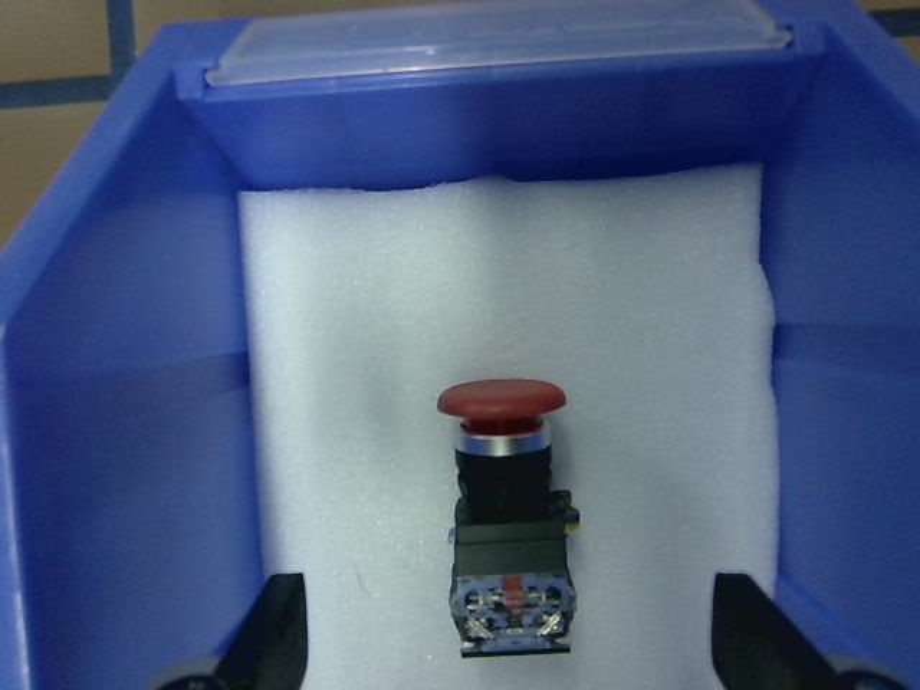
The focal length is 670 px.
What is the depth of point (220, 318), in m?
0.20
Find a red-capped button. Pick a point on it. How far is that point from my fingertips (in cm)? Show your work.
Where the fingertips would meet: pixel (515, 586), depth ≈ 16.0 cm
Red-capped button: pixel (496, 406), depth ≈ 18.5 cm
Forward = object depth - fingertip depth = 18.5 - 16.0 = 2.5 cm
Right of the fingertips ≈ -0.3 cm
Down from the fingertips ≈ -4.1 cm
Distance = sqrt(forward^2 + right^2 + down^2) = sqrt(2.5^2 + (-0.3)^2 + (-4.1)^2) = 4.8 cm
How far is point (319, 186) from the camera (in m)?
0.22
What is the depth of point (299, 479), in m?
0.22
